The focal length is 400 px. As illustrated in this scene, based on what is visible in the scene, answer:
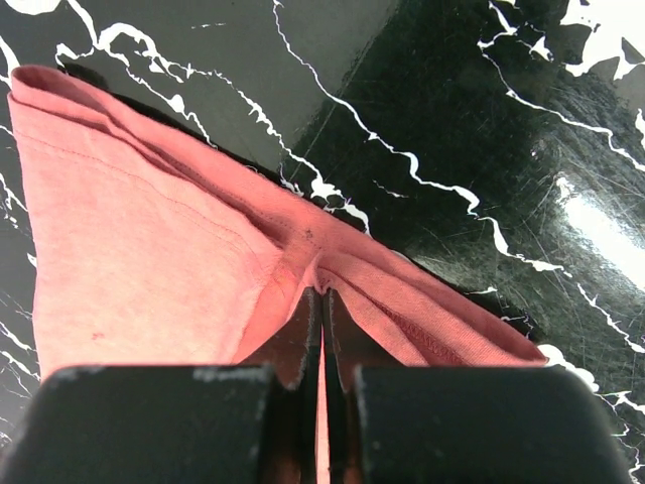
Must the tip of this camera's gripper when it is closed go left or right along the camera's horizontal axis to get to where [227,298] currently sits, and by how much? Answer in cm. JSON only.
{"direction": "left", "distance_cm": 4.8}

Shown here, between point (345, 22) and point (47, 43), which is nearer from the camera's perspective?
point (345, 22)

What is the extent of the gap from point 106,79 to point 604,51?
0.18 metres

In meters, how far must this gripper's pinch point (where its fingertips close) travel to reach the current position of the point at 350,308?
0.02

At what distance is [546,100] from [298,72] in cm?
8.0

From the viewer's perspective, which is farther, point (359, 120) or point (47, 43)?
point (47, 43)

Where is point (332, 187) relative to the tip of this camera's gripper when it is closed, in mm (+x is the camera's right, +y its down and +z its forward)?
(4, -42, 3)

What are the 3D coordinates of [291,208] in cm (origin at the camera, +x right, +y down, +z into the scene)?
(-1.4, -1.5, 16.1)

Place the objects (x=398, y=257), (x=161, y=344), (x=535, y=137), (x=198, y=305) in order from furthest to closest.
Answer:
1. (x=161, y=344)
2. (x=198, y=305)
3. (x=398, y=257)
4. (x=535, y=137)

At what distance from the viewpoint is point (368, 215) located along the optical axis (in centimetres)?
15.2

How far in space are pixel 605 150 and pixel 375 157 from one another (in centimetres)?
7.0

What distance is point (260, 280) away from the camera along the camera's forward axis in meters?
0.18

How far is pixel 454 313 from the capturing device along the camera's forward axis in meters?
0.15

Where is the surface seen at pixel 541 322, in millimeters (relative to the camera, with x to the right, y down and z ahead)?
(80, 28, 146)

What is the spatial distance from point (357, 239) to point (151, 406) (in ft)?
0.42

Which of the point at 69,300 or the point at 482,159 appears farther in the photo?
the point at 69,300

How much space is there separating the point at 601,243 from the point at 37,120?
0.23m

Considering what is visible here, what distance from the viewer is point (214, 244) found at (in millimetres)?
184

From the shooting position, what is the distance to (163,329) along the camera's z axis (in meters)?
0.23

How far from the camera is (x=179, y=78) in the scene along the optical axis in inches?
6.08

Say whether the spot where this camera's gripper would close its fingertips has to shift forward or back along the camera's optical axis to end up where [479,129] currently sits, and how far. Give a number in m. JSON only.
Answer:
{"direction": "back", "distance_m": 0.024}

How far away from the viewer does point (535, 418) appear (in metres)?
0.03

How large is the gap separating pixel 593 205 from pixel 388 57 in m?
0.08

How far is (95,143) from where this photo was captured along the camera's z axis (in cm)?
17.7

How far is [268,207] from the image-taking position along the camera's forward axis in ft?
0.54

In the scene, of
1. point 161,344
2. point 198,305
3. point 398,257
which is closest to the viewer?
point 398,257

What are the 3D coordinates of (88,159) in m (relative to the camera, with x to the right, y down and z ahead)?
(-0.112, -0.041, 0.184)
